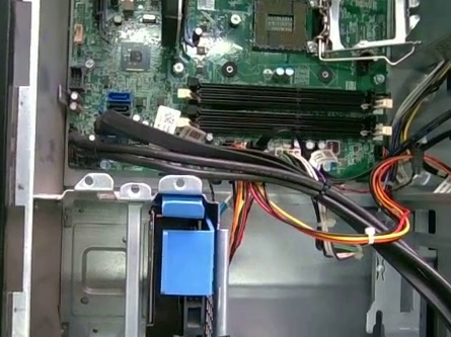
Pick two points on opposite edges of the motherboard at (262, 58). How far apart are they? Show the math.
True size: about 24.2 cm
Opposite edges: (70, 52), (385, 63)
Size in pixels = sqrt((385 - 70)^2 + (63 - 52)^2) = 315 px
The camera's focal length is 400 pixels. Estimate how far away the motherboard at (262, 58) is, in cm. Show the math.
Depth = focal length * true size / size in pixels = 400 * 24.2 / 315 = 30.7 cm
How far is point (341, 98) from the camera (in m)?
0.305
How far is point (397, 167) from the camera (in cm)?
29.3
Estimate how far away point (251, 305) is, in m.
0.320
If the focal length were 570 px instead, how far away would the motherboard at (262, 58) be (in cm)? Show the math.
Depth = focal length * true size / size in pixels = 570 * 24.2 / 315 = 43.8 cm
